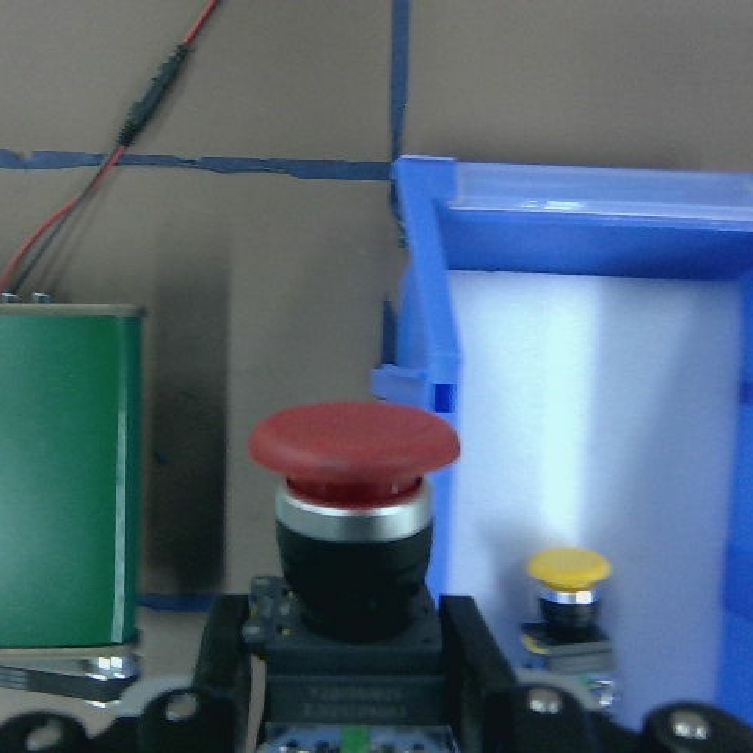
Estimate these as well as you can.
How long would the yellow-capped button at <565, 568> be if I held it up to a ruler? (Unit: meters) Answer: I'd guess 0.039 meters.
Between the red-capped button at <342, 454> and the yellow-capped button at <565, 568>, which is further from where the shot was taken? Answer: The yellow-capped button lies farther out.
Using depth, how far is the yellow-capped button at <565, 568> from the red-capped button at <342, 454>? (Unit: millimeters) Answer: Somewhere around 268 millimeters.
